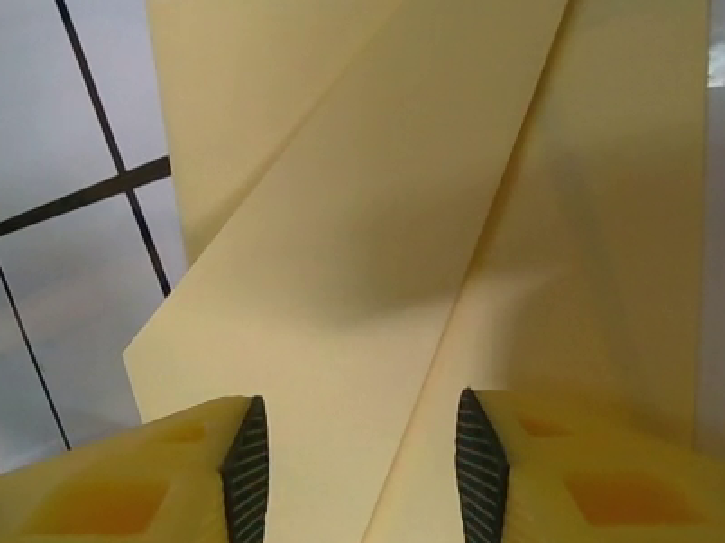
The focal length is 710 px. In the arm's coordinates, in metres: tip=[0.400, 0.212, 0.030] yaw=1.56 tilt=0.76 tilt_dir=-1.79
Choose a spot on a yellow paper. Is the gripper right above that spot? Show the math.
Yellow paper: at (578, 307)
Where the gripper would land: (435, 376)
Error right in the picture ≈ 0.020 m
Error up in the picture ≈ 0.018 m
Picture right, in the arm's axes = (cos(yaw), sin(yaw)) = (cos(1.56), sin(1.56)) = (0.011, 1.000)
Picture up, in the arm's axes = (-sin(yaw), cos(yaw)) = (-1.000, 0.011)
Move = error right × picture right + error up × picture up = 0.020 × (0.011, 1.000) + 0.018 × (-1.000, 0.011) = (-0.018, 0.020) m
Target = tip + move = (0.400, 0.212) + (-0.018, 0.020) = (0.382, 0.232) m
Length of the move = √((-0.018)² + 0.020²) = 0.027 m
Lined up (within 0.02 m)? 0.027 ≥ 0.02, so no
